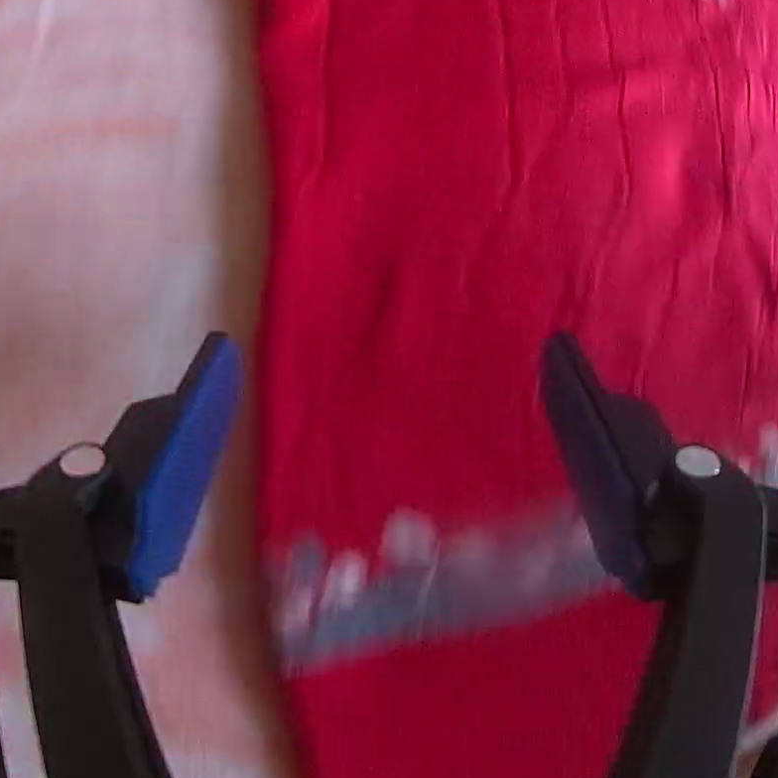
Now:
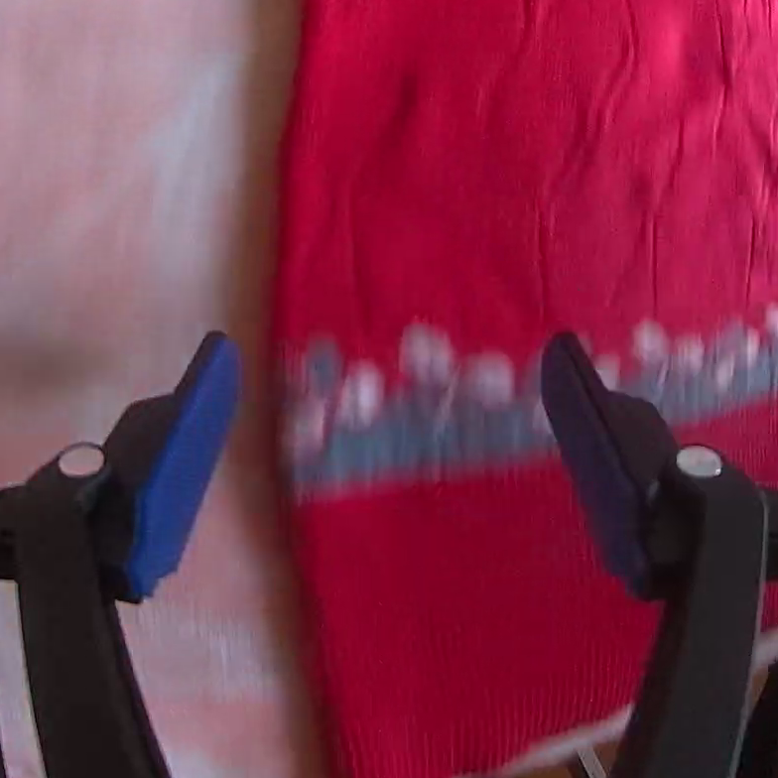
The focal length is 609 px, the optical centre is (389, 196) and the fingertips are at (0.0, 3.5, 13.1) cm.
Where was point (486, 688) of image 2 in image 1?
out of view
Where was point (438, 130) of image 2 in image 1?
[416, 320]
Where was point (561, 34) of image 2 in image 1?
[549, 186]
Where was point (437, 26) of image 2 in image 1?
[415, 199]
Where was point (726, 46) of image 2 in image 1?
[728, 160]
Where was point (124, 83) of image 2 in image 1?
[91, 300]
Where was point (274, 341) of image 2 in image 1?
[258, 543]
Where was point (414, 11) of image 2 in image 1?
[390, 185]
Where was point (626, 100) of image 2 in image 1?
[618, 250]
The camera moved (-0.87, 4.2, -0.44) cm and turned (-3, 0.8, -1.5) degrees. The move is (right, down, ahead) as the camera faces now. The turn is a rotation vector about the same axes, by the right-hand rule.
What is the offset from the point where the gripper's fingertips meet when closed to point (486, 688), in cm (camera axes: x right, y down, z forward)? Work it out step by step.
In image 1: out of view, so can't triangulate
Depth ≈ 13.0 cm
Right of the camera ≈ 2.8 cm
Down from the camera ≈ 14.0 cm
Offset = (right, down, depth) − fingertips = (2.8, 14.0, 13.0) − (0.0, 3.5, 13.1) = (2.8, 10.5, -0.1) cm
Would closing now pinch that exact spot? no
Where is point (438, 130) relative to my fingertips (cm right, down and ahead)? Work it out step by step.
In image 1: (416, 320)
Lens distortion: small
With the camera's turn undone = (416, 320) rotated by (3, -0.8, 1.5) degrees = (404, 288)
Shift in y = 288 − 130 = 158 px
Pixels from centre = 288 − 196 = 92 px
Depth = (focal length × move down − pixels from centre × move ahead) / shift = (609 × 4.2 − 92 × (-0.44)) / 158 = (2557.8 − (-40.48)) / 158 = 2598.28 / 158 = 16.4 cm
Right of the camera = (x − centre x) × depth / focal length = (438 − 389) × 16.4 / 609 = 1.3 cm
Down from the camera = (y − centre y) × depth / focal length = (130 − 196) × 16.4 / 609 = -1.8 cm
Offset = (right, down, depth) − fingertips = (1.3, -1.8, 16.4) − (0.0, 3.5, 13.1) = (1.3, -5.3, 3.3) cm
Would closing now pinch that exact spot? no
